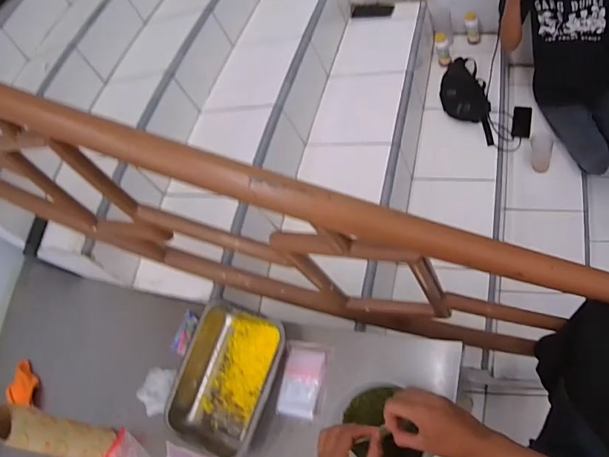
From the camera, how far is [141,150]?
0.532m

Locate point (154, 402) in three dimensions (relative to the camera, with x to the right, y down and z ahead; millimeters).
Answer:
(-349, 385, 931)

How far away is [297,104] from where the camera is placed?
4.522 feet

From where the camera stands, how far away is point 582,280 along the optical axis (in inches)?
21.27

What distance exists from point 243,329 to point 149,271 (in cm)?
40.5

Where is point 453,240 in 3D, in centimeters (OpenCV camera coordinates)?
(18.4, 1.7, 54.6)

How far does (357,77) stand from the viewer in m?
1.590

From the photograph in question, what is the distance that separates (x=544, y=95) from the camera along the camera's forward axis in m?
1.509

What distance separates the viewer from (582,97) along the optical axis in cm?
138.2

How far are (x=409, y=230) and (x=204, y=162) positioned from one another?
258mm

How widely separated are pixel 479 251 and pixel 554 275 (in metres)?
0.117

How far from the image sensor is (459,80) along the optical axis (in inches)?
58.62

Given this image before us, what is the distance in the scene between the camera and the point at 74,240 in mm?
1067

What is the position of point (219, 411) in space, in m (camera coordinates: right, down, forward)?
(-0.197, 0.391, 0.915)

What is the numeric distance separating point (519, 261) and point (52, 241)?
1106mm

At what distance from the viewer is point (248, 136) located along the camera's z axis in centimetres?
126.6
